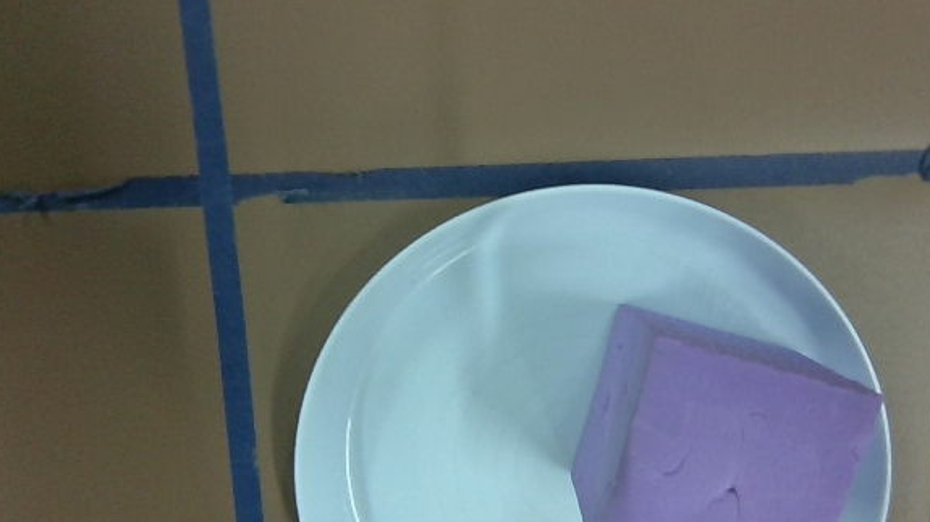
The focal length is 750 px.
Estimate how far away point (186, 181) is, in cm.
24.6
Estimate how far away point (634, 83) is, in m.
0.236
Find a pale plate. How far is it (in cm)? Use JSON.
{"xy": [419, 450], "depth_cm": 25.3}
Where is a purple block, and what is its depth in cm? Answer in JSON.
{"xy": [725, 456], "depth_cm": 19.2}
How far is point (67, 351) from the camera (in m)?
0.259
